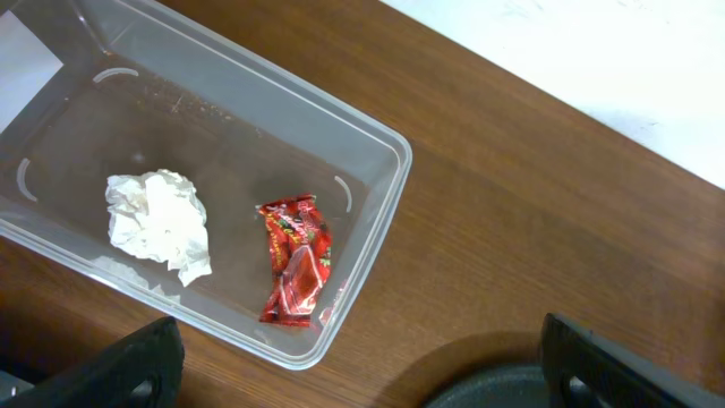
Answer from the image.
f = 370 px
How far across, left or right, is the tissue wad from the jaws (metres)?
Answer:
Left 0.167 m.
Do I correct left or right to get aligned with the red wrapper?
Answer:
Left.
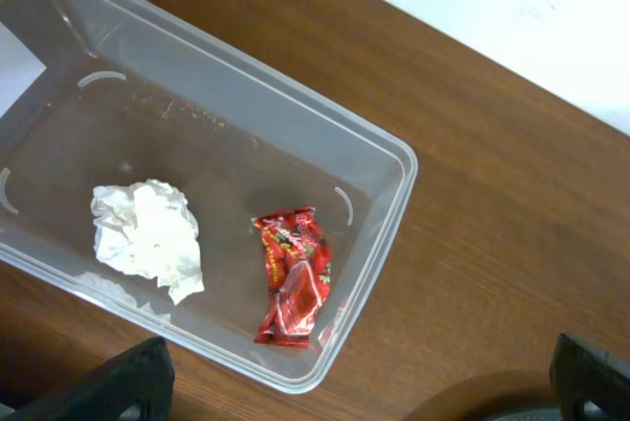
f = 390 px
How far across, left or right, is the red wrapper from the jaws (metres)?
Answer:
Left 0.055 m.
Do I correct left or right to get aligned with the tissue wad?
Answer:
Left.
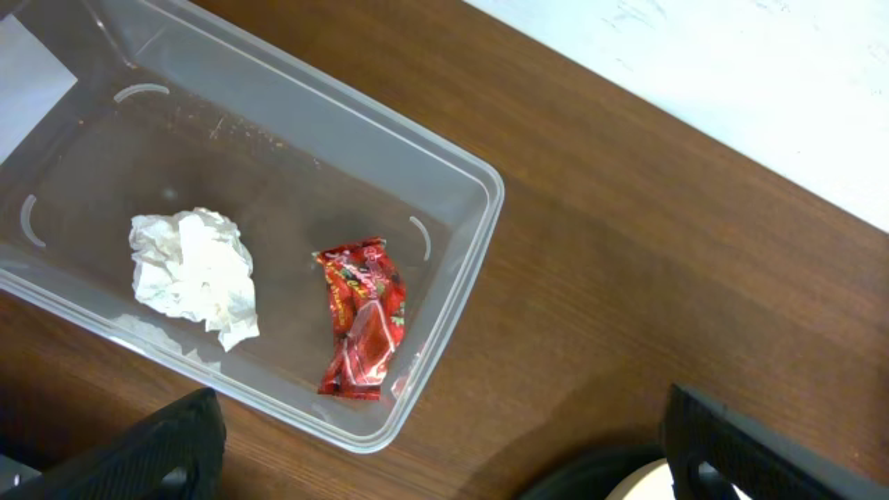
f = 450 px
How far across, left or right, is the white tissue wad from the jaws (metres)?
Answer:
Left 0.168 m.
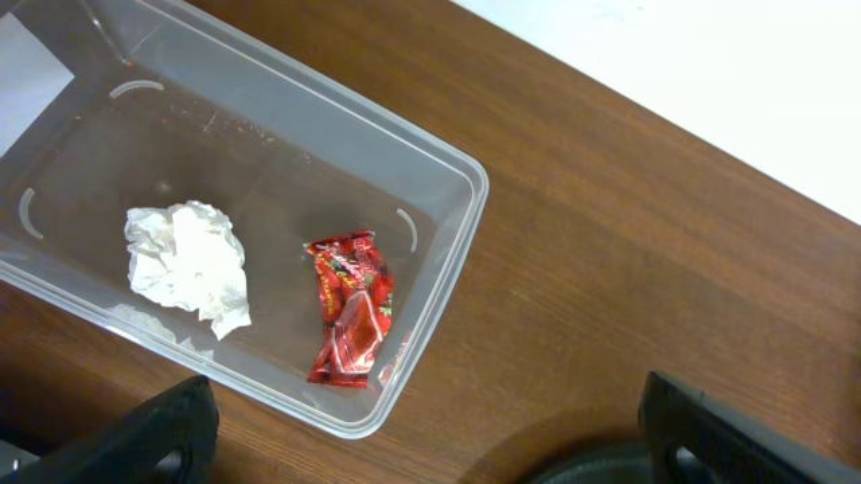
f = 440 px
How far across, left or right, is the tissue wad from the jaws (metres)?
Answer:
Left 0.167 m.
